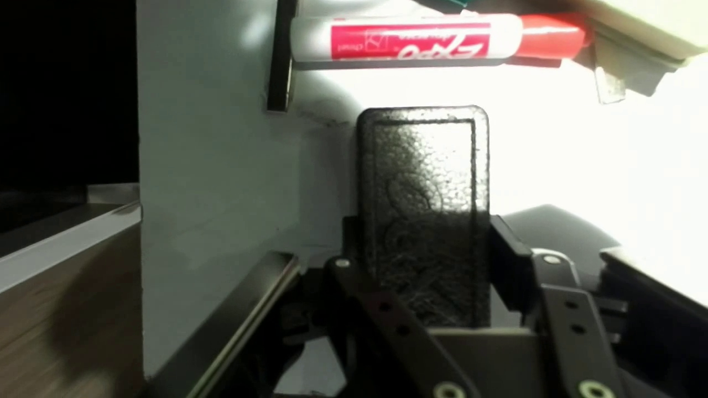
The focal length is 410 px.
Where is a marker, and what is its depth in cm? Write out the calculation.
Location: (549, 36)
Edge pixels: (290, 39), (592, 35)
Apparent span = sqrt((592 - 290)^2 + (39 - 35)^2) = 302 px
Real span ≈ 12.0 cm
Depth = focal length * real span / apparent span = 410 * 12.0 / 302 = 16.3 cm
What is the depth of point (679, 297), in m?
0.106
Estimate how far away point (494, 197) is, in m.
0.180
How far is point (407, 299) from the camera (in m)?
0.149
